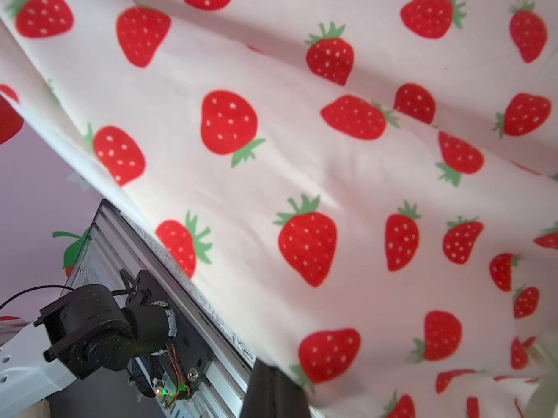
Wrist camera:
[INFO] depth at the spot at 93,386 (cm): 49
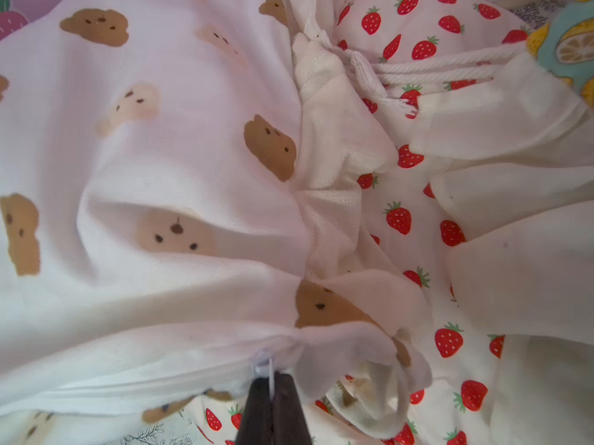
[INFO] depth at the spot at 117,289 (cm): 10
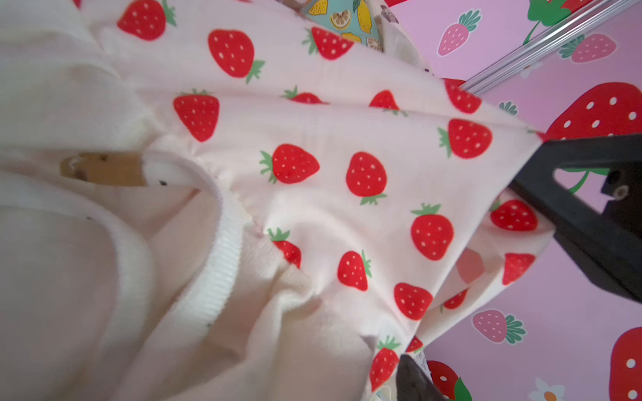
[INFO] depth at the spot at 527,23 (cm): 57
